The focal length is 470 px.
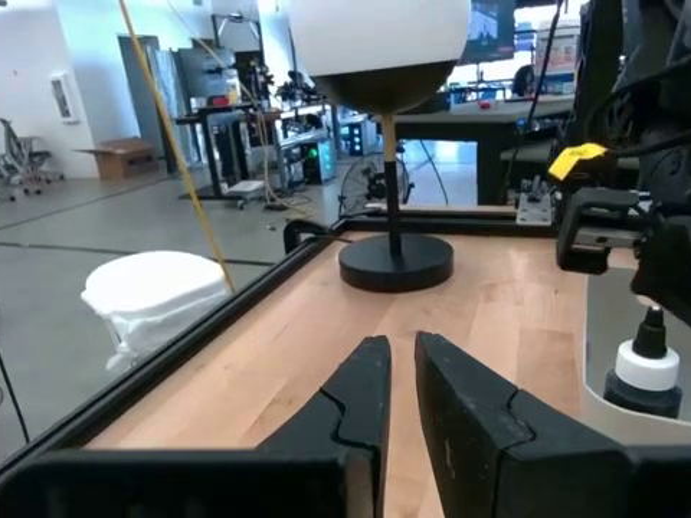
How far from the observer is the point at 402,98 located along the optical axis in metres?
0.52

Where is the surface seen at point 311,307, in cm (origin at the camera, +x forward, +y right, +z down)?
(55.7, -4.0, 5.8)

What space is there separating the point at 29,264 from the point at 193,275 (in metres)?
2.77

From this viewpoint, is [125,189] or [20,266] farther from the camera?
[125,189]

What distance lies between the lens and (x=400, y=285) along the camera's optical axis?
0.57m

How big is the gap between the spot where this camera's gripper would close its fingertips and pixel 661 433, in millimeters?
179

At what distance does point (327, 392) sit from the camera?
0.07m

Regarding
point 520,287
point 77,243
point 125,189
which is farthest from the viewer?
point 125,189

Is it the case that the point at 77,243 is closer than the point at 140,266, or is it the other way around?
the point at 140,266

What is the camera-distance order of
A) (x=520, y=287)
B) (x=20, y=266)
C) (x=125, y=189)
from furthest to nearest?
(x=125, y=189) → (x=20, y=266) → (x=520, y=287)

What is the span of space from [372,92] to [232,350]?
31.3 cm

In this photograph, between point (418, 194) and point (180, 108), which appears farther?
point (180, 108)

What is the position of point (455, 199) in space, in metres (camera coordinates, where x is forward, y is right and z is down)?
(3.032, 0.719, -0.389)

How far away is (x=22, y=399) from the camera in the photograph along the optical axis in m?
1.86

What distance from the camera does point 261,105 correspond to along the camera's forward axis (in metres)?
4.27

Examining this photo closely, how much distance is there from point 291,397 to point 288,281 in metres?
0.26

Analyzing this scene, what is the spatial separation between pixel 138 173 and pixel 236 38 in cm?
244.1

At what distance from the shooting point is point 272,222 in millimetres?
3825

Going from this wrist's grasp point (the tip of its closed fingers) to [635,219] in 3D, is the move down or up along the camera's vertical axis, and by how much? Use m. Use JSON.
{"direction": "up", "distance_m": 0.042}

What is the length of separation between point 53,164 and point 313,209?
13.119 ft

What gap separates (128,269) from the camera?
1424 mm

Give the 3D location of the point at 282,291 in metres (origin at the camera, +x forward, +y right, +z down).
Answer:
(0.605, -0.081, 0.042)

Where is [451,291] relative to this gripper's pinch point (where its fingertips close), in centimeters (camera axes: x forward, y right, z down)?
(45.3, 11.6, 1.9)

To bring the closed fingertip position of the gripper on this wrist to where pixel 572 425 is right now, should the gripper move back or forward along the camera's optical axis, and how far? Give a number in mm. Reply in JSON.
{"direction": "back", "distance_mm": 46}

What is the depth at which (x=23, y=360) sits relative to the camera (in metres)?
2.14

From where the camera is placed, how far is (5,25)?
17.299ft

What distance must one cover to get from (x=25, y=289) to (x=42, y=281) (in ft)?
0.41
